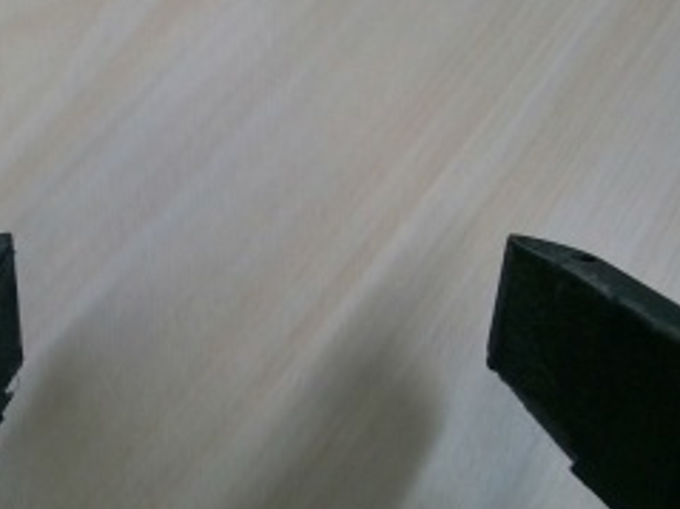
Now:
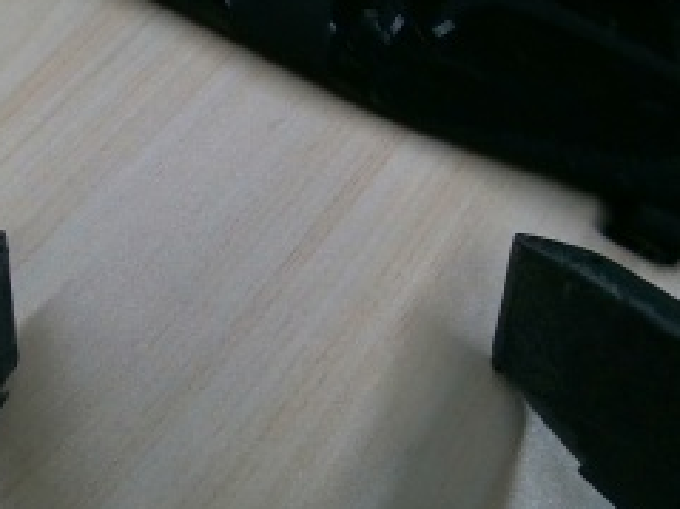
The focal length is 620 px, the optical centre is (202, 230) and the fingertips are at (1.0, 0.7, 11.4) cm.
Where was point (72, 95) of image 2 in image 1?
[95, 144]
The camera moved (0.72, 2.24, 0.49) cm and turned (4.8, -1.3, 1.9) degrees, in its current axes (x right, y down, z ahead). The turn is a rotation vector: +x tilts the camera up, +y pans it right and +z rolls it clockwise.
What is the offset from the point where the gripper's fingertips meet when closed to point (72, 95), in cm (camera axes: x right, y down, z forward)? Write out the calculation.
Match in image 1: (95, 144)
Lens distortion: small
Without the rotation = (95, 144) rotated by (-4.8, 1.3, -1.9) degrees = (108, 200)
Disparity in y = 200 − 95 = 105 px
Pixels from centre = 200 − 230 = -30 px
Depth = (focal length × move down − pixels from centre × move ahead) ÷ disparity = (620 × 2.24 − (-30) × 0.49) ÷ 105 = (1388.8 − (-14.7)) ÷ 105 = 1403.5 ÷ 105 = 13.4 cm
Right of the camera = (x − centre x) × depth ÷ focal length = (72 − 202) × 13.4 ÷ 620 = -2.8 cm
Down from the camera = (y − centre y) × depth ÷ focal length = (95 − 230) × 13.4 ÷ 620 = -2.9 cm
Offset = (right, down, depth) − fingertips = (-2.8, -2.9, 13.4) − (1.0, 0.7, 11.4) = (-3.8, -3.6, 2.0) cm
Is that point where the fingertips would close? no
